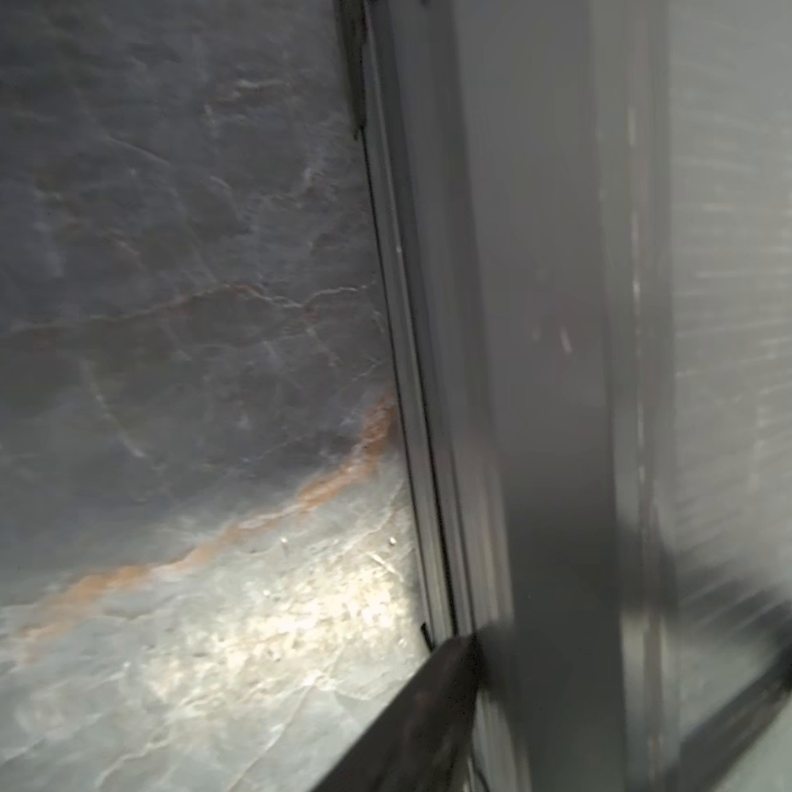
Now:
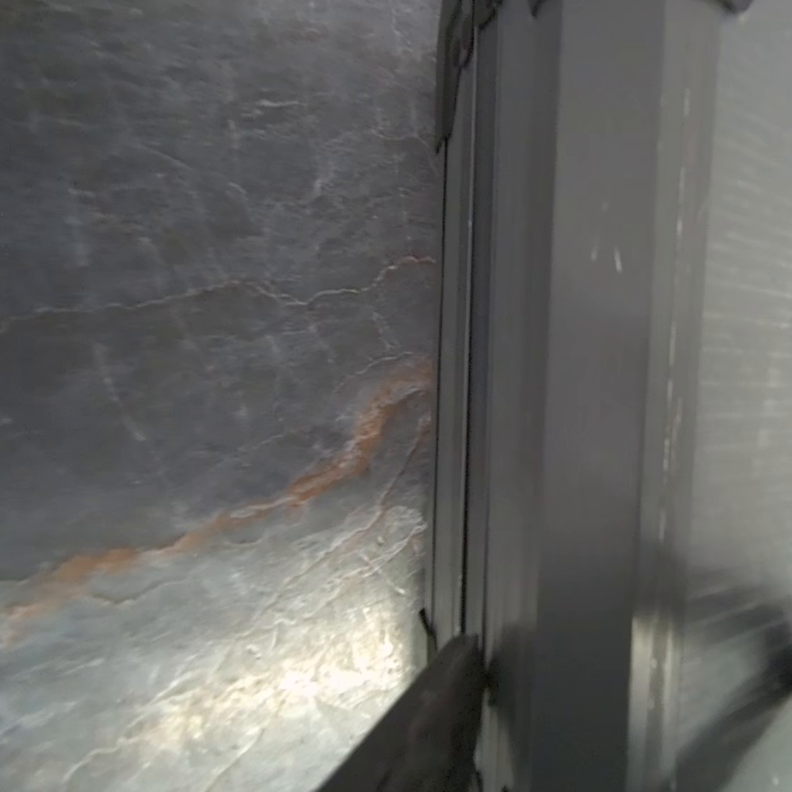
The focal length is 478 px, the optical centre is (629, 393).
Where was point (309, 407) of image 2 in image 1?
[313, 413]
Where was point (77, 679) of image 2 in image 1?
[99, 693]
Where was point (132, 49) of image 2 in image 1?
[87, 25]
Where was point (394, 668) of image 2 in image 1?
[411, 660]
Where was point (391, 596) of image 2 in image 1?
[405, 593]
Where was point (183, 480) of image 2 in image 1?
[188, 494]
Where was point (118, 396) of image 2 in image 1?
[112, 413]
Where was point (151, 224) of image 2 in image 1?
[129, 227]
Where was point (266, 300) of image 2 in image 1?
[260, 303]
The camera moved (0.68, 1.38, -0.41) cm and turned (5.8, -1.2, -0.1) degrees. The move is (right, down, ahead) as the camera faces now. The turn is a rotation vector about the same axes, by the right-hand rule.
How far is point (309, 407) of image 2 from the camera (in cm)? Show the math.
In image 1: (313, 413)
Lens distortion: small
With the camera's turn undone = (313, 413) rotated by (-5.8, 1.2, 0.1) degrees = (324, 461)
Shift in y = 461 - 407 = 54 px
Pixels from centre = 461 - 393 = 68 px
Depth = (focal length * move down - pixels from centre * move ahead) / shift = (478 * 1.38 - 68 * (-0.41)) / 54 = (659.64 - (-27.88)) / 54 = 687.52 / 54 = 12.7 cm
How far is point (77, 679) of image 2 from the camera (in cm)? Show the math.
In image 1: (99, 693)
Lens distortion: small, but non-square pixels can throw off triangulation
Depth: about 10.9 cm
